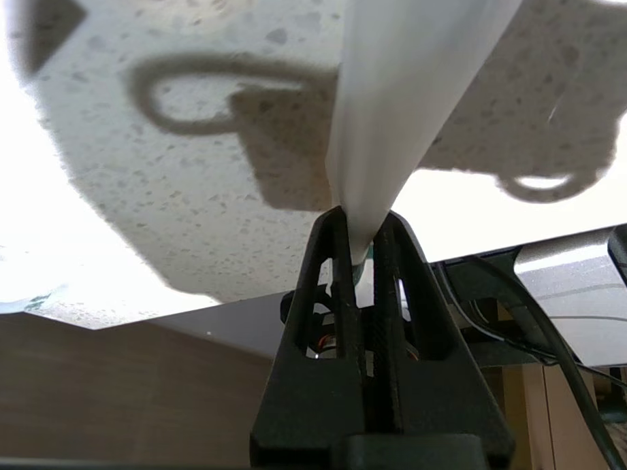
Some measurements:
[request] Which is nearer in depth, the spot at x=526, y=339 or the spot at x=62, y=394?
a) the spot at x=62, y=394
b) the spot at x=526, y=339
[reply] b
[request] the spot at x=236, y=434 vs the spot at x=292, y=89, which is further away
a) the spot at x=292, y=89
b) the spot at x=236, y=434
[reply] b
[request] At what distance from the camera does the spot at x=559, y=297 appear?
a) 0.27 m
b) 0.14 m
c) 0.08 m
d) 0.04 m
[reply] a
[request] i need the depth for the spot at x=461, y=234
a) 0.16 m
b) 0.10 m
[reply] a
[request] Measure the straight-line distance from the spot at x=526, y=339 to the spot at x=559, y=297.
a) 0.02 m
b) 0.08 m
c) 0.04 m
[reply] b
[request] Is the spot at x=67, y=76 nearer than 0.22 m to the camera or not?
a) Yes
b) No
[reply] a
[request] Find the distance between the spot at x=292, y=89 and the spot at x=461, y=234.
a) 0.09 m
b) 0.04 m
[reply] a
